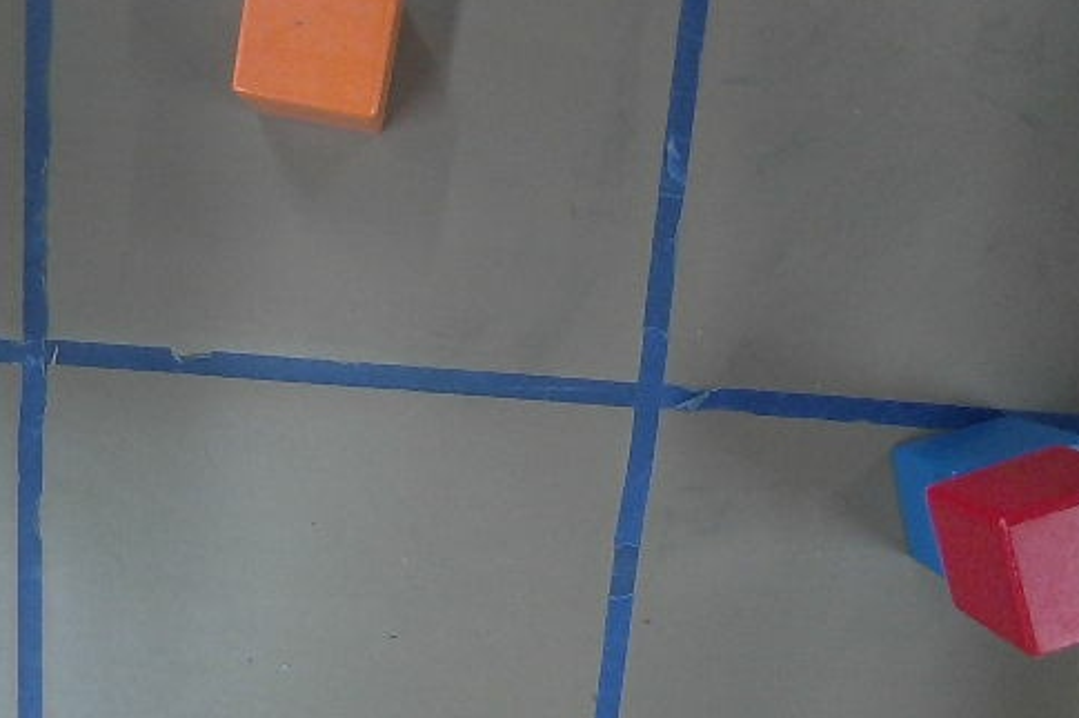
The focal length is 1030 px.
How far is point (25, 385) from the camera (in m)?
0.42
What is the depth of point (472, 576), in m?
0.43
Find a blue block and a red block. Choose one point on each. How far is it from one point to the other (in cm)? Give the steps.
Blue block: at (933, 459), depth ≈ 38.8 cm
Red block: at (1017, 519), depth ≈ 32.6 cm
Gap in the image plane ≈ 2.2 cm
Depth gap = 38.8 − 32.6 = 6.2 cm
Straight-line distance = √(gap in the image plane² + depth gap²) = √(2.2² + 6.2²) = 6.6 cm
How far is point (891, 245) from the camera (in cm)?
39.8
